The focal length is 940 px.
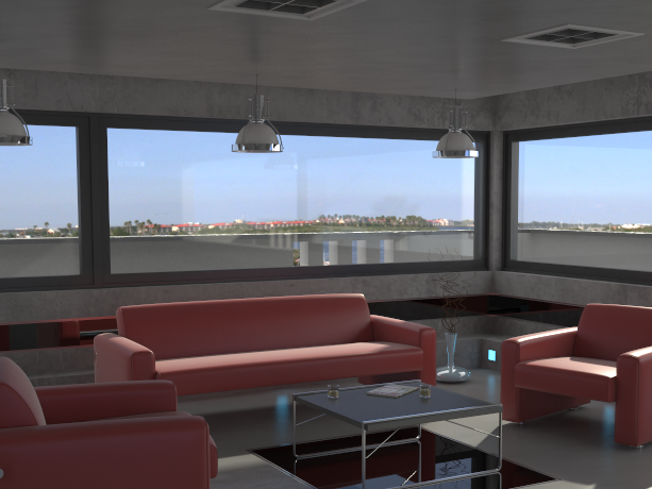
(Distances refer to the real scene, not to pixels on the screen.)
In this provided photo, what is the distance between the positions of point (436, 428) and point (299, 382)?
1.10 meters

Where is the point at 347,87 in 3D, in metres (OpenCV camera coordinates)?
(0.18, -1.28, 7.80)

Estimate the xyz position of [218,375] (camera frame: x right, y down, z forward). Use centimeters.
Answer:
(-78, 95, 684)

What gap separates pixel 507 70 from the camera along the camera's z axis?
6750 mm

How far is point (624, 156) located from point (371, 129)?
245 centimetres

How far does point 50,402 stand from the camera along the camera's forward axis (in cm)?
523

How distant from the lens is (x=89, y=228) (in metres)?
8.16

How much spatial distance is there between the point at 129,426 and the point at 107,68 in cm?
320

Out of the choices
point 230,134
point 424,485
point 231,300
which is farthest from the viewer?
point 230,134

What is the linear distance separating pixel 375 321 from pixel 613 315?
6.85 ft

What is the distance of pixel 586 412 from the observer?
7528 mm

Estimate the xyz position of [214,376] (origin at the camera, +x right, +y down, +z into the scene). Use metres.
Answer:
(-0.81, 0.96, 6.82)

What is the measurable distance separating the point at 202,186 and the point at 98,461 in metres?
4.60

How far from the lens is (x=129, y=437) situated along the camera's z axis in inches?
172

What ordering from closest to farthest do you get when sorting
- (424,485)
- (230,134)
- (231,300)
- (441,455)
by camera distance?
(424,485)
(441,455)
(231,300)
(230,134)

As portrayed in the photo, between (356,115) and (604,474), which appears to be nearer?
(604,474)

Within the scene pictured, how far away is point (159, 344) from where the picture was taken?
7464 mm

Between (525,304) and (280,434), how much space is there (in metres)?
3.70

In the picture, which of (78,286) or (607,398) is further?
(78,286)

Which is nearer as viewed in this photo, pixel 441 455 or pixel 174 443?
pixel 174 443

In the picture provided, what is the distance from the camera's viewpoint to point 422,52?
596 centimetres

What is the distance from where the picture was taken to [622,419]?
6374mm

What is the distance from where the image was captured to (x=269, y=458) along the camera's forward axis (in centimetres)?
626
